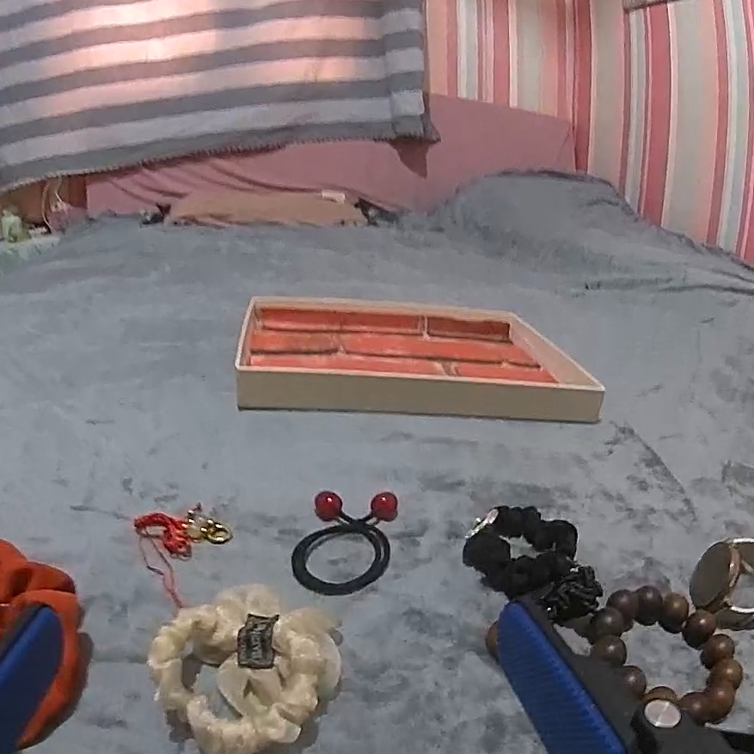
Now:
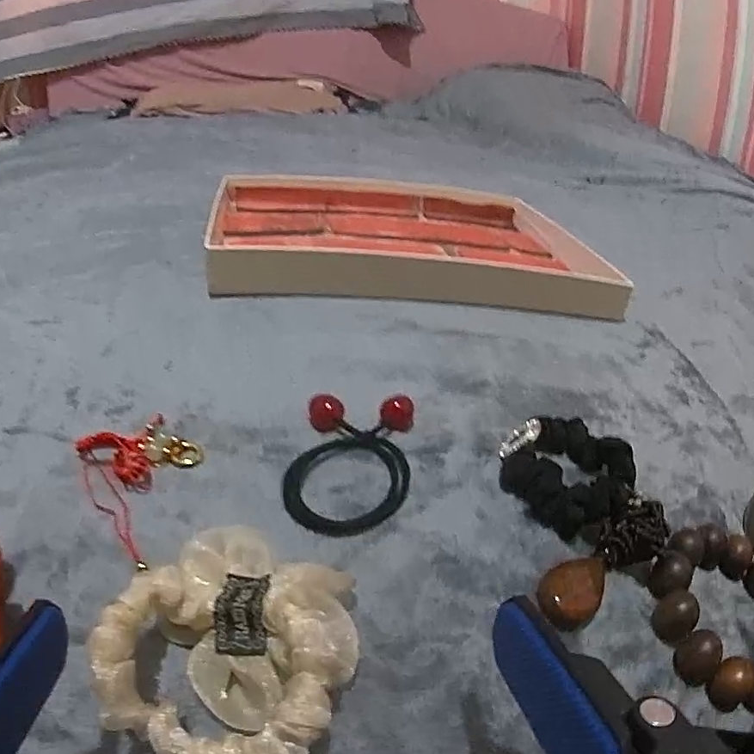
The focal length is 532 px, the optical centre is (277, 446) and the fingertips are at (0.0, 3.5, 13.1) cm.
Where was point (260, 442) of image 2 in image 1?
[276, 526]
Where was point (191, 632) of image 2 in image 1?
[220, 653]
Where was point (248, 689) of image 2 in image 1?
[260, 693]
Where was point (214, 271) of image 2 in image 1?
[242, 388]
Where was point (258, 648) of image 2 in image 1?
[268, 664]
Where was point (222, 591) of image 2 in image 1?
[243, 625]
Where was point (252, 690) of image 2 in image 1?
[262, 693]
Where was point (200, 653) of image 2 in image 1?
[226, 668]
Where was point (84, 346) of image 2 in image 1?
[134, 444]
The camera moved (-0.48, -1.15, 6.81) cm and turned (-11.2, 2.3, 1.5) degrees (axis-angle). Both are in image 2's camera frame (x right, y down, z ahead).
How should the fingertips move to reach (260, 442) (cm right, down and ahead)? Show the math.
In image 1: (276, 526)
Lens distortion: small
Without the rotation = (276, 526) rotated by (11.2, -2.3, -1.5) degrees = (255, 422)
Disparity in y = 422 − 442 = -20 px
Pixels from centre = 422 − 446 = -24 px
Depth = (focal length × move down − pixels from centre × move ahead) ÷ disparity = (532 × (-1.15) − (-24) × 6.81) ÷ (-20) = (-611.8 − (-163.44)) ÷ (-20) = -448.36 ÷ (-20) = 22.4 cm
Right of the camera = (x − centre x) × depth ÷ focal length = (260 − 277) × 22.4 ÷ 532 = -0.7 cm
Down from the camera = (y − centre y) × depth ÷ focal length = (442 − 446) × 22.4 ÷ 532 = -0.2 cm
Offset = (right, down, depth) − fingertips = (-0.7, -0.2, 22.4) − (0.0, 3.5, 13.1) = (-0.7, -3.7, 9.3) cm
Would the fingertips close on that exact spot? no
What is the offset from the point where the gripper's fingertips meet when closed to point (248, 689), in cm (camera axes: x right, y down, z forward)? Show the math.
In image 1: (260, 693)
Lens distortion: noticeable, but triangulation still works here
Without the rotation = (260, 693) rotated by (11.2, -2.3, -1.5) degrees = (245, 577)
Disparity in y = 577 − 689 = -112 px
Pixels from centre = 577 − 446 = 131 px
Depth = (focal length × move down − pixels from centre × move ahead) ÷ disparity = (532 × (-1.15) − 131 × 6.81) ÷ (-112) = (-611.8 − 892.11) ÷ (-112) = -1503.91 ÷ (-112) = 13.4 cm
Right of the camera ≈ -0.8 cm
Down from the camera ≈ 6.6 cm
Offset = (right, down, depth) − fingertips = (-0.8, 6.6, 13.4) − (0.0, 3.5, 13.1) = (-0.8, 3.1, 0.3) cm
Would the fingertips close on that exact spot? no
